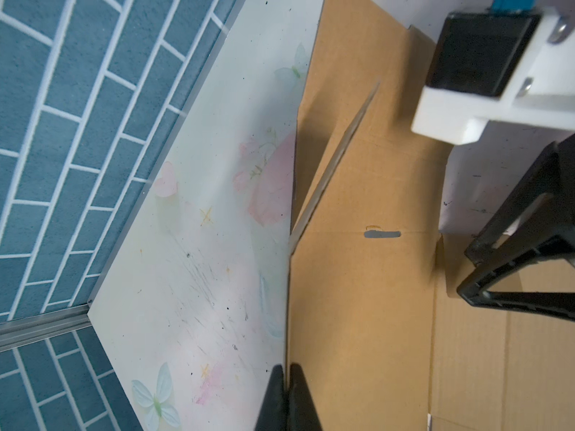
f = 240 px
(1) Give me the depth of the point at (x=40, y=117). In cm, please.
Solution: It's about 27.0 centimetres away.
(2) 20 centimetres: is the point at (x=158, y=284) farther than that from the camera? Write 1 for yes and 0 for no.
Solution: 1
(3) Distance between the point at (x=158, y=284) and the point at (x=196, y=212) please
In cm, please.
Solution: approx 12.9 centimetres
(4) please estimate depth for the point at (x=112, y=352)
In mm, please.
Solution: 414 millimetres or so.
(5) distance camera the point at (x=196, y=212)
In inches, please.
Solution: Approximately 13.1 inches.
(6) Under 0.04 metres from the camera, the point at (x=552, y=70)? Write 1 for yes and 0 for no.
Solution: 0
